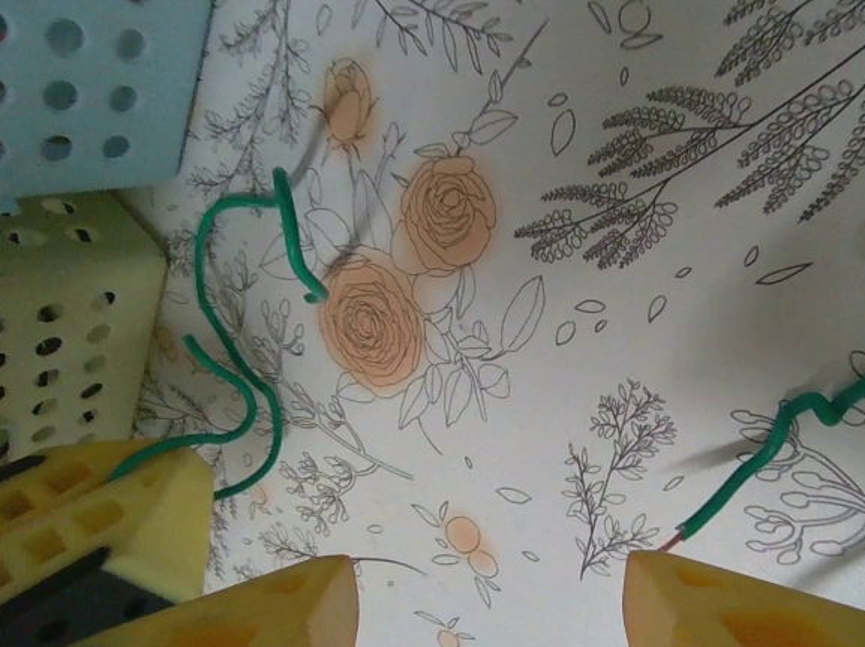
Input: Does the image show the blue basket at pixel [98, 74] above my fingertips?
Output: Yes.
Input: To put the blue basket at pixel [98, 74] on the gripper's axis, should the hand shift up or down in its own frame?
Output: Up.
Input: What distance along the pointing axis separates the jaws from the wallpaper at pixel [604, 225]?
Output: About 5.0 cm.
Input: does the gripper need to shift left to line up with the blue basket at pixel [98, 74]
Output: Yes.
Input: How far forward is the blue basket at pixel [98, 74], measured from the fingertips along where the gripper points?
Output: About 9.3 cm.
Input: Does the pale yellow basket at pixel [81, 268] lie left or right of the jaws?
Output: Left.
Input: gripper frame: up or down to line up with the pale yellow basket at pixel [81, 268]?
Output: Up.
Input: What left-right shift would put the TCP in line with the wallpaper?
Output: 2.4 cm right.
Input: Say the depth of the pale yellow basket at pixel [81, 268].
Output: About 17.7 cm.
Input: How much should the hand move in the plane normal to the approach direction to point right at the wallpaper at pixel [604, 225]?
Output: 2.4 cm right and 4.6 cm up.
